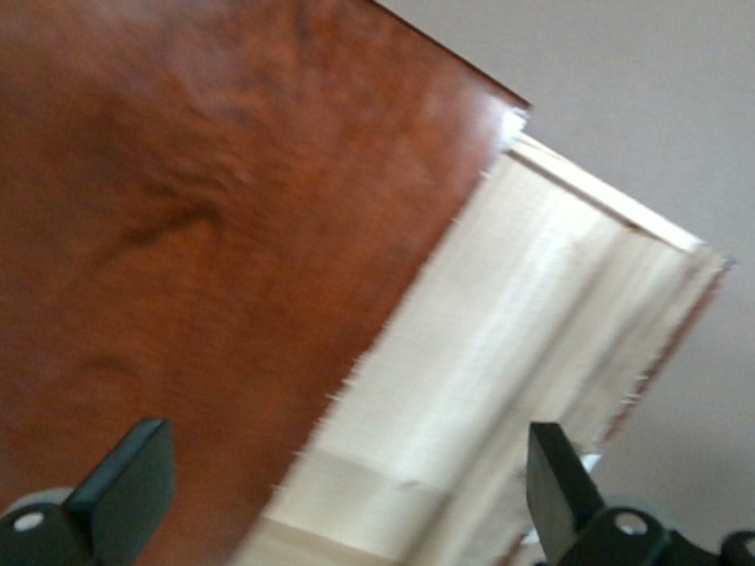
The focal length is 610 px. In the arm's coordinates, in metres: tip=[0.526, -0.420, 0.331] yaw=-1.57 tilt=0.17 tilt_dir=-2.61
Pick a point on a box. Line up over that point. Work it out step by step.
Box: pixel (119, 202)
Spot straight below the gripper: (342, 292)
Offset right in the picture ≈ -0.097 m
Offset up in the picture ≈ 0.047 m
Picture right, in the arm's axes = (cos(yaw), sin(yaw)) = (cos(-1.57), sin(-1.57)) = (0.001, -1.000)
Picture up, in the arm's axes = (-sin(yaw), cos(yaw)) = (1.000, 0.001)
Move = offset right × picture right + offset up × picture up = -0.097 × (0.001, -1.000) + 0.047 × (1.000, 0.001) = (0.047, 0.097) m
Target = tip + move = (0.526, -0.420) + (0.047, 0.097) = (0.573, -0.323) m
Distance to move = √(0.047² + 0.097²) = 0.108 m
Lined up to begin with (within 0.02 m)? 0.108 ≥ 0.02, so no
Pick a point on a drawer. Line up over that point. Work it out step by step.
Drawer: pixel (510, 325)
Spot straight below the gripper: (342, 292)
Offset right in the picture ≈ 0.112 m
Offset up in the picture ≈ -0.065 m
Picture right, in the arm's axes = (cos(yaw), sin(yaw)) = (cos(-1.57), sin(-1.57)) = (0.001, -1.000)
Picture up, in the arm's axes = (-sin(yaw), cos(yaw)) = (1.000, 0.001)
Move = offset right × picture right + offset up × picture up = 0.112 × (0.001, -1.000) + (-0.065) × (1.000, 0.001) = (-0.065, -0.112) m
Target = tip + move = (0.526, -0.420) + (-0.065, -0.112) = (0.461, -0.532) m
Distance to move = √((-0.065)² + (-0.112)²) = 0.129 m
Lined up to begin with (within 0.02 m)? 0.129 ≥ 0.02, so no
